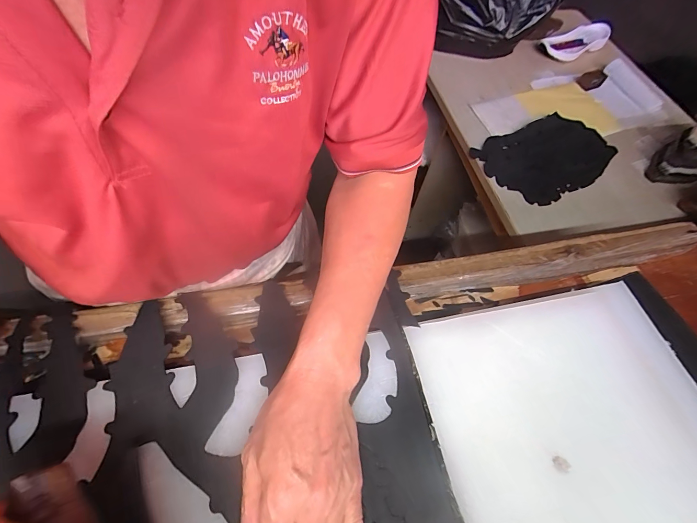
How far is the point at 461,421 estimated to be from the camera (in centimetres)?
29.8

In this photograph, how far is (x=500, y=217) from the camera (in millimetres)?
747

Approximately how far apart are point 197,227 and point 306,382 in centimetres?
15.3

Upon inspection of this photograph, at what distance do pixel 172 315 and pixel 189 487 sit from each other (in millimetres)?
162

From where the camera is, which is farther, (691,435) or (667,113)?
(667,113)

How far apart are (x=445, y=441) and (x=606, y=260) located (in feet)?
1.074

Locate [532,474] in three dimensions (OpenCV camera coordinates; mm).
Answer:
(157, 181, 282)

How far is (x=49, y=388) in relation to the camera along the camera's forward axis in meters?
0.295

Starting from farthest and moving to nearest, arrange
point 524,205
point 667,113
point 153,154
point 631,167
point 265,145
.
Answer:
point 667,113, point 631,167, point 524,205, point 265,145, point 153,154

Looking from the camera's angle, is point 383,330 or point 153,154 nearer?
point 153,154

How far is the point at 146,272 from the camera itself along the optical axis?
280 millimetres

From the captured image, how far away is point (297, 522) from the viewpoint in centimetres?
21.9

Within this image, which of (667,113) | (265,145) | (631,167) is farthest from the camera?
(667,113)

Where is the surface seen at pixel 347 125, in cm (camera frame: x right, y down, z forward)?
(0.0, -11.4, 27.7)

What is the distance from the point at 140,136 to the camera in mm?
189

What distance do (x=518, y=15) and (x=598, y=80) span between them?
32.7 centimetres

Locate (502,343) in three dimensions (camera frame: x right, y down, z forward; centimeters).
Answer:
(16.1, 8.6, 34.5)

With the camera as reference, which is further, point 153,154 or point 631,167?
point 631,167

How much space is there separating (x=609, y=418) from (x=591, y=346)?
0.240 ft

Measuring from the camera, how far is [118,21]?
0.469ft

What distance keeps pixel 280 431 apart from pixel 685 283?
1.768ft

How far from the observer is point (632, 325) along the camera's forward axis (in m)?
0.375

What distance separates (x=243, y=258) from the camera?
34.1 cm
